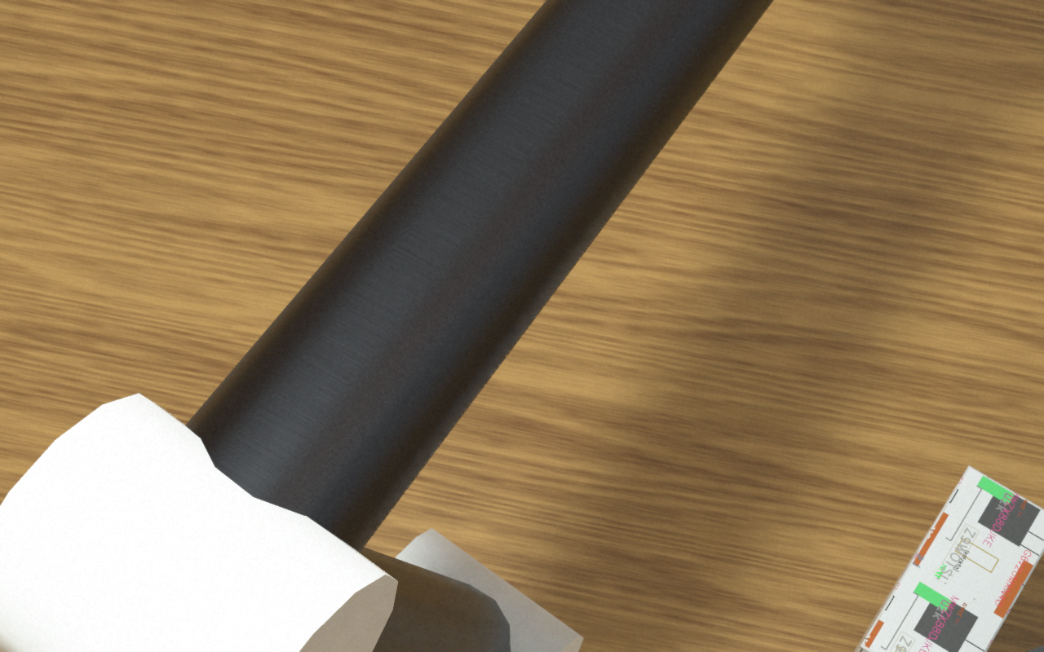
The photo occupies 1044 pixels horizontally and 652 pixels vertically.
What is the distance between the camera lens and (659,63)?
0.52m

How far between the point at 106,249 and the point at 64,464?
61.4 cm

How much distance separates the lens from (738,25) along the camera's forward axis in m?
0.54

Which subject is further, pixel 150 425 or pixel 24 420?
pixel 24 420

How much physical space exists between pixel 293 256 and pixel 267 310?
32mm

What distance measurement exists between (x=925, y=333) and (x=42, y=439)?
0.44 meters

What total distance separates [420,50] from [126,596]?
691 millimetres

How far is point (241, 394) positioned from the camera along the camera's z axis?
1.463 feet

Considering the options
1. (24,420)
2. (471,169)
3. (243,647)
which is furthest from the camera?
(24,420)

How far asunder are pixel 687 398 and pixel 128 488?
593 mm

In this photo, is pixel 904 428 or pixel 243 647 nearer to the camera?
pixel 243 647

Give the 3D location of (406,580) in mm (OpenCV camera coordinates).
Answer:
(-33, 74, 574)

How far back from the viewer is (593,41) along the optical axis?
0.51 metres

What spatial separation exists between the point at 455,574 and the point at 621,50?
0.937ft

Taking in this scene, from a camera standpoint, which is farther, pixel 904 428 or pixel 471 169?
pixel 904 428

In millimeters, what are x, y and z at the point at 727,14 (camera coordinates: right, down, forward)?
(56, -84, 537)

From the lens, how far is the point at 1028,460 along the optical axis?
975mm

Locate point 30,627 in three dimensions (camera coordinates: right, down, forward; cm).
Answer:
(-10.3, 6.3, 41.7)

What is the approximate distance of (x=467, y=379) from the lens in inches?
18.47

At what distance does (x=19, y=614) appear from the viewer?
417mm

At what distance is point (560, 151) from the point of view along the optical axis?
0.49 meters

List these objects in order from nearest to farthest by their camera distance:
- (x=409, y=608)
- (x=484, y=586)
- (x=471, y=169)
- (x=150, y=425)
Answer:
(x=150, y=425) < (x=471, y=169) < (x=409, y=608) < (x=484, y=586)

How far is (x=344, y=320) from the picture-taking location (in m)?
0.46
